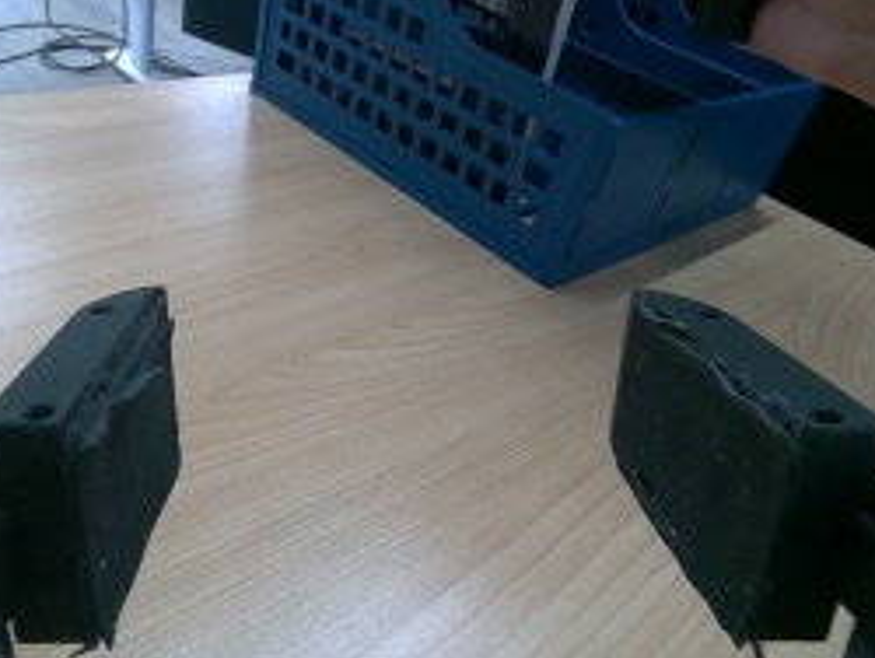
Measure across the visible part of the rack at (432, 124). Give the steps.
True size: about 32.9 cm
Opposite edges: (281, 110), (810, 110)
Size in the image = 810 - 281 = 529 px
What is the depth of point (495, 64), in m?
0.366
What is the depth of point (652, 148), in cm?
36.3
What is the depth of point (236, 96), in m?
0.493
